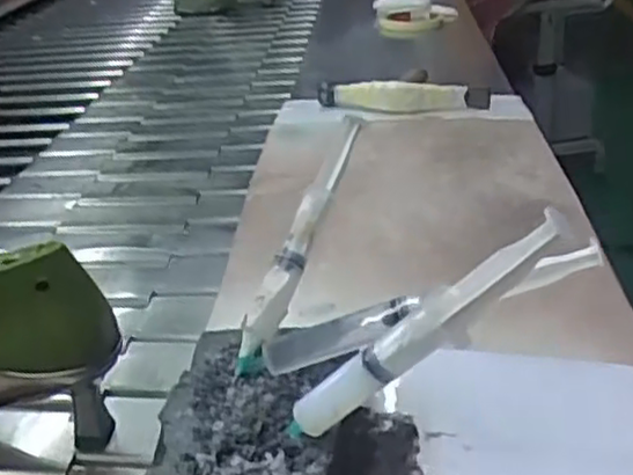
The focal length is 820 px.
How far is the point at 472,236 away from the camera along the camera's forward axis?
1.847 feet

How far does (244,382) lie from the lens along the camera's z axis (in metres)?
0.386

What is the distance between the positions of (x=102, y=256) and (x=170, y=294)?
10.5 centimetres

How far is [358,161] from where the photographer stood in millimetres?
689

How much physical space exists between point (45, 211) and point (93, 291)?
401 millimetres

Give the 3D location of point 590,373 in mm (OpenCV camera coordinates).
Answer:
(141, 70, 439)

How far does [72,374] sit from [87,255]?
0.284 metres

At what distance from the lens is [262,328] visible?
0.393 meters

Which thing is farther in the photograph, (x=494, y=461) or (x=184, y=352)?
(x=184, y=352)

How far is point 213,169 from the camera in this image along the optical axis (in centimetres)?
86.7

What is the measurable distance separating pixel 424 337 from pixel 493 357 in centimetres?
14.7

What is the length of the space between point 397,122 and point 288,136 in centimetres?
10.8

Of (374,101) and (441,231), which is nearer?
(441,231)

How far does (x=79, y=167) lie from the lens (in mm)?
914

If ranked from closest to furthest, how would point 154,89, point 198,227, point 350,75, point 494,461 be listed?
point 494,461, point 198,227, point 154,89, point 350,75

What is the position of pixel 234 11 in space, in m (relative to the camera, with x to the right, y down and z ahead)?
(-0.185, -0.509, 1.821)

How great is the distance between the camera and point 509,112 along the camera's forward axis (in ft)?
2.684

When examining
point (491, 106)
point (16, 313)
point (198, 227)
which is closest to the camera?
point (16, 313)

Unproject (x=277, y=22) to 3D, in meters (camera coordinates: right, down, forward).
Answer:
(-0.086, -0.466, 1.767)

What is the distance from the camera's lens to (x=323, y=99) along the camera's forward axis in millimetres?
868

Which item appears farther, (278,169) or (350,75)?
(350,75)

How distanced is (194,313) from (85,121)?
580 mm

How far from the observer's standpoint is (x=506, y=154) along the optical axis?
0.704m
